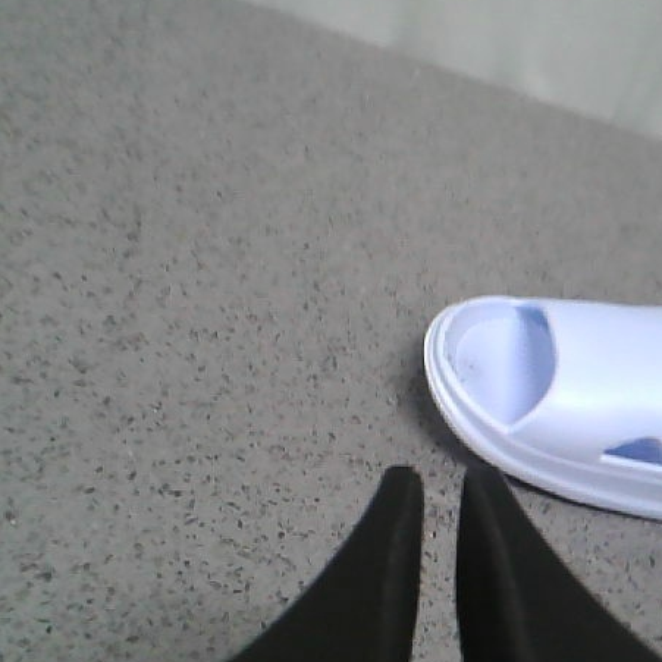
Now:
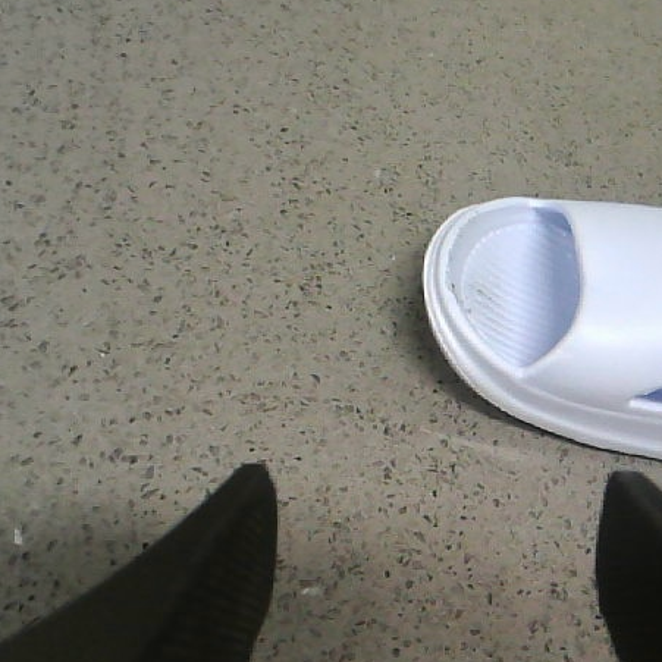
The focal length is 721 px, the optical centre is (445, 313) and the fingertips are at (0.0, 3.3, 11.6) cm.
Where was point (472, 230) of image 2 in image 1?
[464, 318]
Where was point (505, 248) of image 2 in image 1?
[492, 335]
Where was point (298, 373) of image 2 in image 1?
[317, 431]
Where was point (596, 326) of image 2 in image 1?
[569, 391]
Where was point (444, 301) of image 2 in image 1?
[442, 370]
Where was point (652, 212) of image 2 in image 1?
[613, 309]
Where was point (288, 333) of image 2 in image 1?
[308, 400]
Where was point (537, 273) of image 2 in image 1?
[520, 355]
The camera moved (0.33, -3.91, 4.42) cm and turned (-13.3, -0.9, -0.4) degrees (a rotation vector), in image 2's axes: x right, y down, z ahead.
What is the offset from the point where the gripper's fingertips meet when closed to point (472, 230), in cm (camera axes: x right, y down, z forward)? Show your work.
Same point in image 1: (464, 318)
Lens distortion: small
Corrected for the turn = (464, 318) rotated by (13.3, 0.9, 0.4) degrees = (477, 148)
Shift in y = 148 - 230 = -82 px
Pixels from centre = 148 - 313 = -165 px
Depth = (focal length * move down - pixels from centre * move ahead) / shift = (721 * (-3.91) - (-165) * 4.42) / (-82) = (-2819.11 - (-729.3)) / (-82) = -2089.81 / (-82) = 25.5 cm
Right of the camera = (x - centre x) * depth / focal length = (472 - 445) * 25.5 / 721 = 1.0 cm
Down from the camera = (y - centre y) * depth / focal length = (230 - 313) * 25.5 / 721 = -2.9 cm
Offset = (right, down, depth) - fingertips = (1.0, -2.9, 25.5) - (0.0, 3.3, 11.6) = (1.0, -6.2, 13.9) cm
Between the fingers? no
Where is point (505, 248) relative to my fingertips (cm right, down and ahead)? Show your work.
Same point in image 1: (492, 335)
Lens distortion: small
Corrected for the turn = (492, 335) rotated by (13.3, 0.9, 0.4) degrees = (505, 166)
Shift in y = 166 - 248 = -82 px
Pixels from centre = 166 - 313 = -147 px
Depth = (focal length * move down - pixels from centre * move ahead) / shift = (721 * (-3.91) - (-147) * 4.42) / (-82) = (-2819.11 - (-649.74)) / (-82) = -2169.37 / (-82) = 26.5 cm
Right of the camera = (x - centre x) * depth / focal length = (505 - 445) * 26.5 / 721 = 2.2 cm
Down from the camera = (y - centre y) * depth / focal length = (248 - 313) * 26.5 / 721 = -2.4 cm
Offset = (right, down, depth) - fingertips = (2.2, -2.4, 26.5) - (0.0, 3.3, 11.6) = (2.2, -5.7, 14.9) cm
Between the fingers? no
